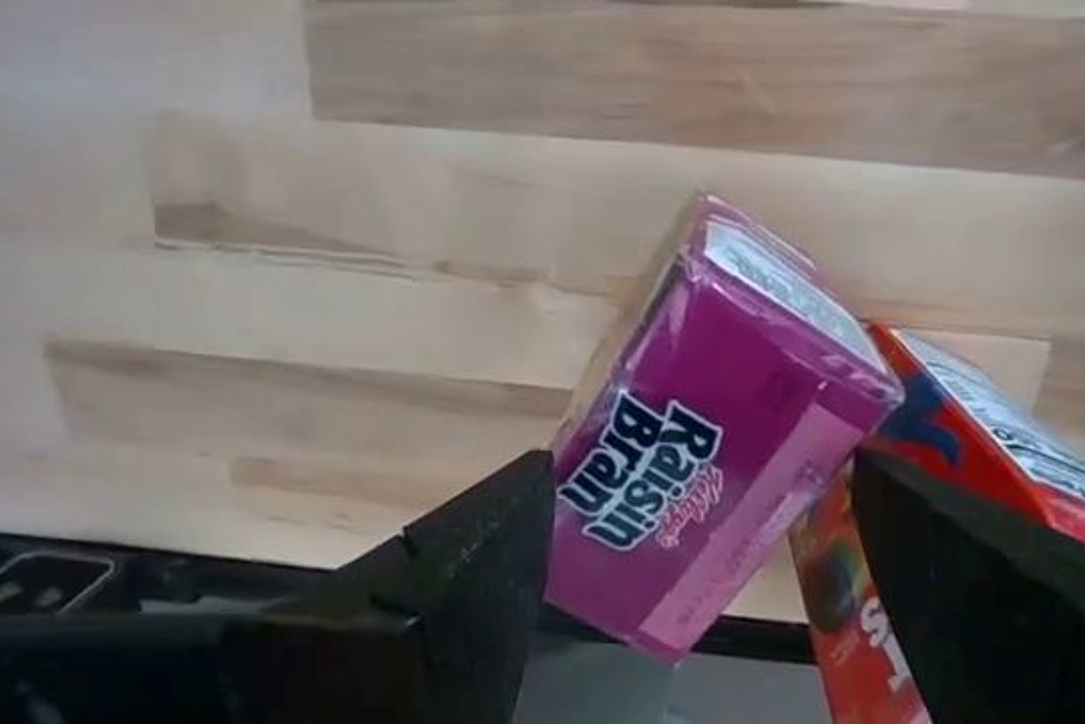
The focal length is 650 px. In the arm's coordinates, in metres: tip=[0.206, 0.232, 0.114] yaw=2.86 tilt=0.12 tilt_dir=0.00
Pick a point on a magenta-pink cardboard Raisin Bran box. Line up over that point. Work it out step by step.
Magenta-pink cardboard Raisin Bran box: at (738, 385)
Spot straight below the gripper: (705, 460)
Offset right in the picture ≈ 0.005 m
Offset up in the picture ≈ 0.014 m
Picture right, in the arm's axes = (cos(yaw), sin(yaw)) = (cos(2.86), sin(2.86)) = (-0.961, 0.278)
Picture up, in the arm's axes = (-sin(yaw), cos(yaw)) = (-0.278, -0.961)
Move = offset right × picture right + offset up × picture up = 0.005 × (-0.961, 0.278) + 0.014 × (-0.278, -0.961) = (-0.009, -0.012) m
Goal = tip + move = (0.206, 0.232) + (-0.009, -0.012) = (0.197, 0.220) m
Distance to move = √((-0.009)² + (-0.012)²) = 0.015 m
Lined up before the move (within 0.02 m)? 0.015 < 0.02, so yes
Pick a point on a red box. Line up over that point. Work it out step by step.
Red box: at (961, 429)
Spot straight below the gripper: (705, 460)
Offset right in the picture ≈ 0.057 m
Offset up in the picture ≈ -0.011 m (measured parallel to the ground, though from here the point appears above the landing spot)
Picture right, in the arm's axes = (cos(yaw), sin(yaw)) = (cos(2.86), sin(2.86)) = (-0.961, 0.278)
Picture up, in the arm's axes = (-sin(yaw), cos(yaw)) = (-0.278, -0.961)
Move = offset right × picture right + offset up × picture up = 0.057 × (-0.961, 0.278) + (-0.011) × (-0.278, -0.961) = (-0.052, 0.026) m
Goal = tip + move = (0.206, 0.232) + (-0.052, 0.026) = (0.154, 0.258) m
Distance to move = √((-0.052)² + 0.026²) = 0.058 m
Lined up before the move (within 0.02 m)? 0.058 ≥ 0.02, so no
